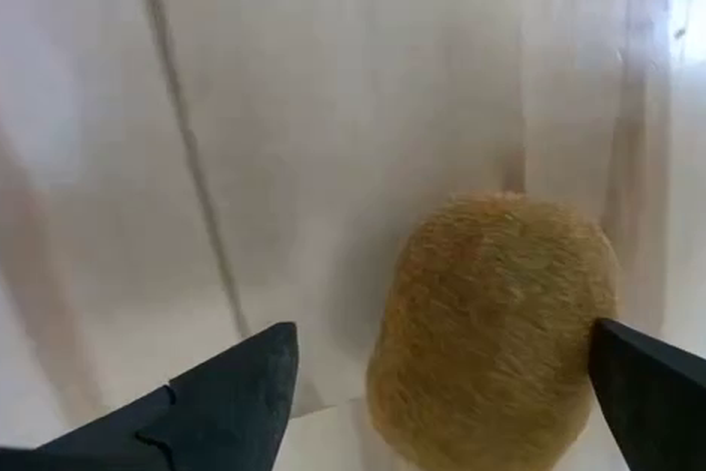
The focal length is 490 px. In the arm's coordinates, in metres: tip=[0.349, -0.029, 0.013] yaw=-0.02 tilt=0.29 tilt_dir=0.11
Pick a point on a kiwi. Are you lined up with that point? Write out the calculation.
Kiwi: at (489, 341)
Spot straight below the gripper: (454, 346)
Gap right in the image ≈ 0.004 m
Gap up in the image ≈ 0.005 m
Image right, in the arm's axes = (cos(yaw), sin(yaw)) = (cos(-0.02), sin(-0.02)) = (1.000, -0.020)
Image up, in the arm's axes = (-sin(yaw), cos(yaw)) = (0.020, 1.000)
Move = gap right · image right + gap up · image up = 0.004 · (1.000, -0.020) + 0.005 · (0.020, 1.000) = (0.004, 0.005) m
Target = tip + move = (0.349, -0.029) + (0.004, 0.005) = (0.353, -0.024) m
Distance to move = √(0.004² + 0.005²) = 0.006 m
Lined up (within 0.02 m)? 0.006 < 0.02, so yes
